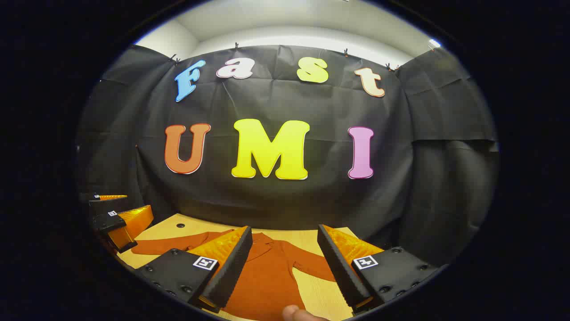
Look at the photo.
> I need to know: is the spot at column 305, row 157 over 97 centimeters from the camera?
no
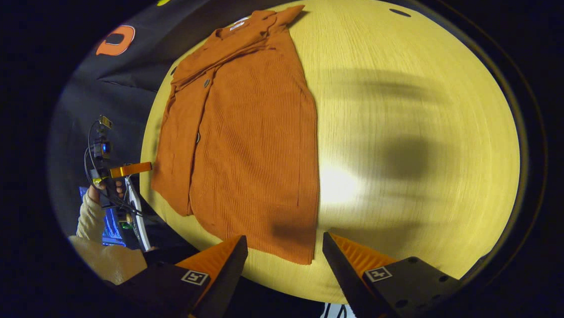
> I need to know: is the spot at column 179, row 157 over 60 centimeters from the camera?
no
